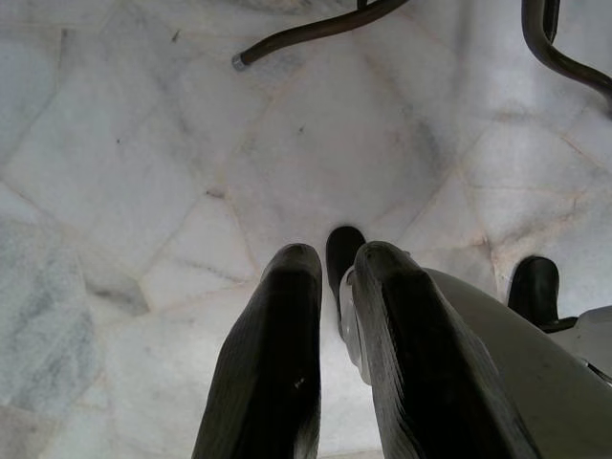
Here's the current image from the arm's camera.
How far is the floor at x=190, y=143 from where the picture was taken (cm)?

Looks like 66.8 cm.

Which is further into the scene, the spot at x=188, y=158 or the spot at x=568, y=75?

Looks like the spot at x=188, y=158.

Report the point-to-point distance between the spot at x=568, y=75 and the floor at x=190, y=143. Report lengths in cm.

58.3 cm

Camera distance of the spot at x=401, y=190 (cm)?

The spot at x=401, y=190 sits about 65.7 cm away.

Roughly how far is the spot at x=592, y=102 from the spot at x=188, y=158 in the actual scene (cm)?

I'd say 68.6 cm.

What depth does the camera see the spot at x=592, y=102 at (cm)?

Depth: 64.7 cm.

